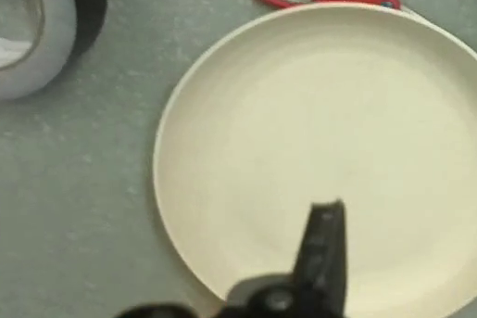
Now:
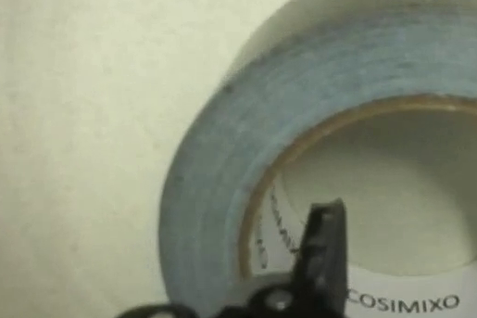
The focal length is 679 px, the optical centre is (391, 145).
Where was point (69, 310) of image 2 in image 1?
[203, 225]
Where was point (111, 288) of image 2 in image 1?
[221, 219]
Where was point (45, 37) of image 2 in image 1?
[223, 116]
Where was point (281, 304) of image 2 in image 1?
on the gripper
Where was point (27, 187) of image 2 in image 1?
[200, 172]
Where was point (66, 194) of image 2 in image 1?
[213, 177]
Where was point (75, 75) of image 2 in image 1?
[229, 131]
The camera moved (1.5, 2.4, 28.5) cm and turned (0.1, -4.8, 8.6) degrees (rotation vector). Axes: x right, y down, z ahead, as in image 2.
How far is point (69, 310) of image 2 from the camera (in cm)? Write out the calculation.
Match in image 1: (203, 225)
Lens distortion: small
With the camera's turn undone = (203, 225) rotated by (-0.1, 4.8, -8.6) degrees = (277, 247)
Disparity in x = 277 − 69 = 208 px
Pixels from centre = 277 − 391 = -114 px
Depth = (focal length × move right − pixels from centre × move ahead) ÷ disparity = (679 × 1.5 − (-114) × 28.5) ÷ 208 = (1018.5 − (-3249)) ÷ 208 = 4267.5 ÷ 208 = 20.5 cm
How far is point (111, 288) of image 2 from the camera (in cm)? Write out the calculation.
Match in image 1: (221, 219)
Lens distortion: small
With the camera's turn undone = (221, 219) rotated by (-0.1, 4.8, -8.6) degrees = (293, 239)
Disparity in x = 293 − 111 = 182 px
Pixels from centre = 293 − 391 = -98 px
Depth = (focal length × move right − pixels from centre × move ahead) ÷ disparity = (679 × 1.5 − (-98) × 28.5) ÷ 182 = (1018.5 − (-2793)) ÷ 182 = 3811.5 ÷ 182 = 20.9 cm
